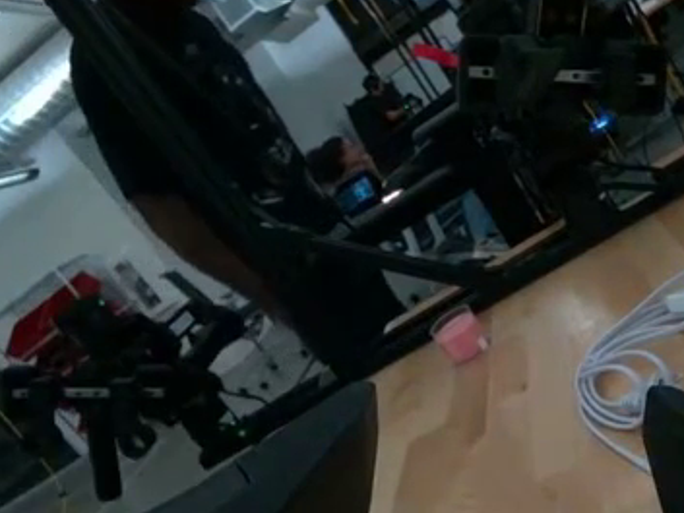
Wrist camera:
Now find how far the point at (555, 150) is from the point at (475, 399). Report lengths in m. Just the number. 0.302
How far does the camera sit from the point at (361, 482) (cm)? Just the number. 9.0
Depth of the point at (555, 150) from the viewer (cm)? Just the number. 68.7
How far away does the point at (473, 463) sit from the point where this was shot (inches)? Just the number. 18.7
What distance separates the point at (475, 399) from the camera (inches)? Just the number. 22.6
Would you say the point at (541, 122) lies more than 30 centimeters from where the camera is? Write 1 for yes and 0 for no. 1
